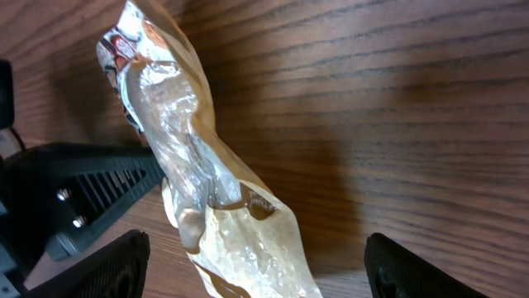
The left/right displacement of the packet at pixel (x=235, y=223) relative to the tool tip is 0.5 inches to the left.
The forward offset of the packet at pixel (x=235, y=223) from the gripper's fingertips along the tool axis is 1.4 inches.
